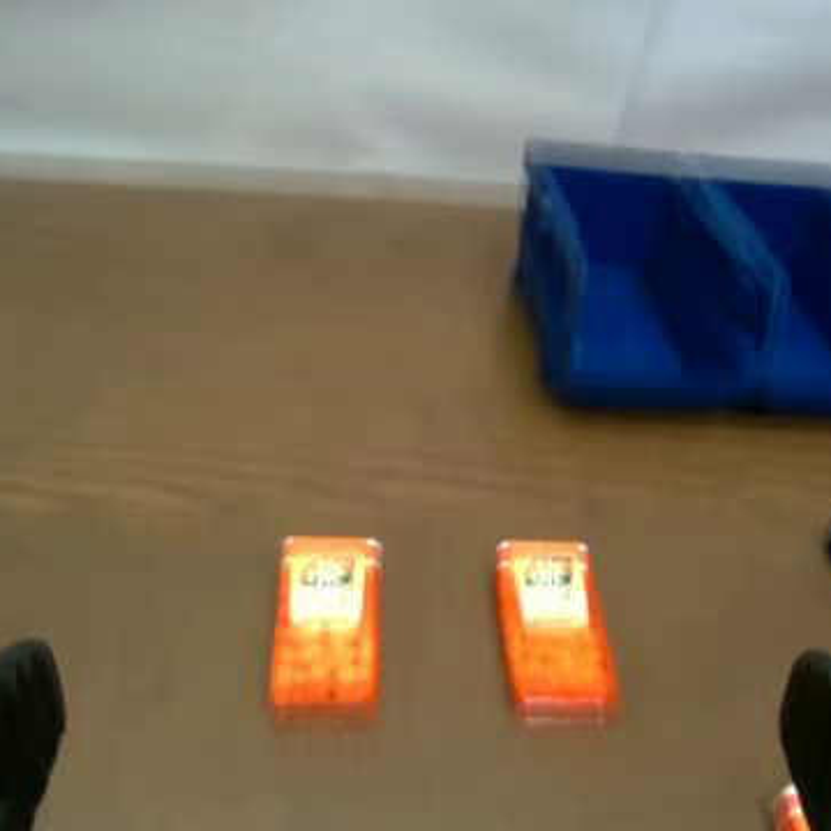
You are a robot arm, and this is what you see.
Which way the blue three-compartment tray seen at (742, 285) moves to reach the orange box seen at (557, 649), left or right in the image: left.
In image terms, the vertical direction the orange box seen at (557, 649) must move to reach the blue three-compartment tray seen at (742, 285) is up.
